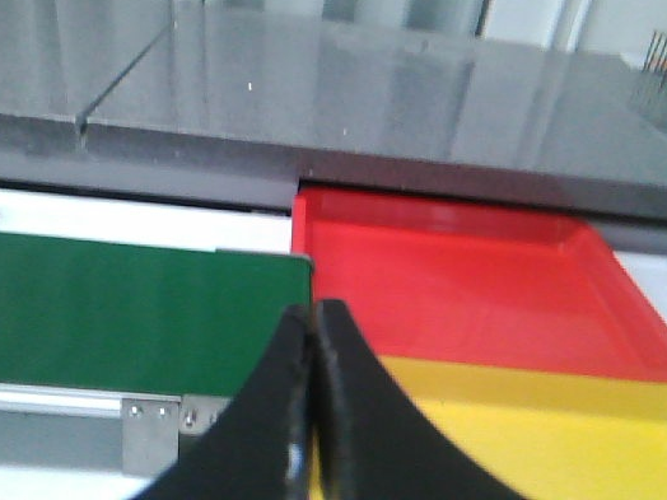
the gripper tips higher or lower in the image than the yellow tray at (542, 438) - higher
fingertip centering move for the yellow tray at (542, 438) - 6 inches right, 10 inches down
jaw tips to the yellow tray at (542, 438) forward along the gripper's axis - 10 inches
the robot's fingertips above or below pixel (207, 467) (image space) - above
